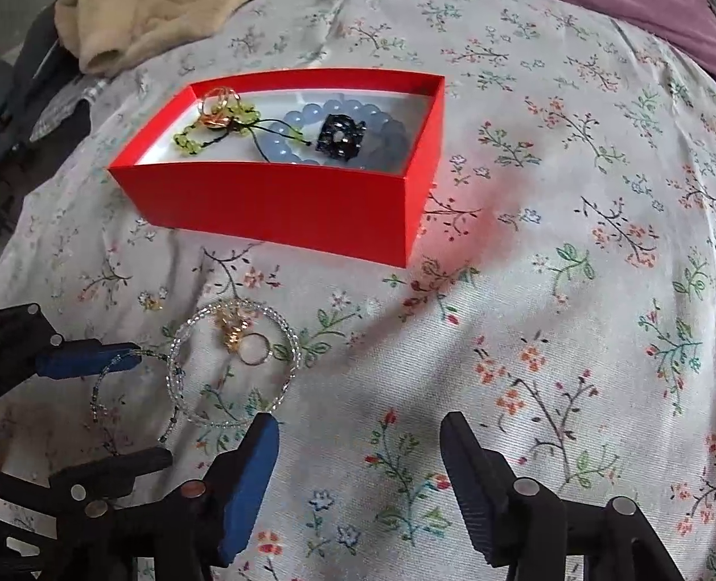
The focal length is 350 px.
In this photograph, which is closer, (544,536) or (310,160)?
(544,536)

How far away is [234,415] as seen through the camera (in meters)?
0.14

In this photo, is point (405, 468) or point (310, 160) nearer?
point (405, 468)

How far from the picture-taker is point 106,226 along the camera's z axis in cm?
22.0

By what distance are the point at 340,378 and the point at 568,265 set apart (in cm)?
11.8

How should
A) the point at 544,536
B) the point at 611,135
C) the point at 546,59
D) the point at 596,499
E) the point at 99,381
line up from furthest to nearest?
the point at 546,59, the point at 611,135, the point at 99,381, the point at 596,499, the point at 544,536

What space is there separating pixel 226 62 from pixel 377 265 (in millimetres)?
372

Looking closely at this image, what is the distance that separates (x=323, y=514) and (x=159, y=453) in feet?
0.25

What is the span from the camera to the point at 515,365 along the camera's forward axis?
12.7 centimetres

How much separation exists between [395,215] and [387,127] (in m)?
0.06

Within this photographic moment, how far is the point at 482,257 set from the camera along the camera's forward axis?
151mm

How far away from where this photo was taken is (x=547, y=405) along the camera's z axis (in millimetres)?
118

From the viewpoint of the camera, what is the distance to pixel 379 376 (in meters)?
0.14

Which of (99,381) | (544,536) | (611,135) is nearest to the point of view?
(544,536)

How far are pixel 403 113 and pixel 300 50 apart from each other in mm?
237

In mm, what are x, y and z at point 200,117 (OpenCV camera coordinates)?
(-106, -120, 201)

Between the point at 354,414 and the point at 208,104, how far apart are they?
223mm

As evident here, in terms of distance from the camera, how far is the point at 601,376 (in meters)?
0.12

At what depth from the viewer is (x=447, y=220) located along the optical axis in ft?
0.58

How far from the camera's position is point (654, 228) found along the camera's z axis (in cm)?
14.8

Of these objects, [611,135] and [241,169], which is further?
[611,135]

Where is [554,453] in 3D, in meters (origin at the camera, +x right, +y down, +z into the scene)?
(0.077, 0.061, 0.109)

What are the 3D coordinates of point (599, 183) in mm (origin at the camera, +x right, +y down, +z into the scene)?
(146, -70, 170)
